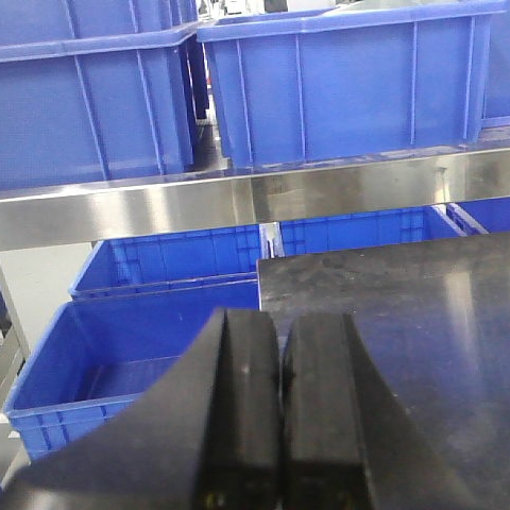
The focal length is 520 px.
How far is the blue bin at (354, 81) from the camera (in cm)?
61.7
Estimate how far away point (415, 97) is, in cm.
63.1
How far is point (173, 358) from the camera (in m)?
1.20
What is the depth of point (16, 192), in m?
0.62
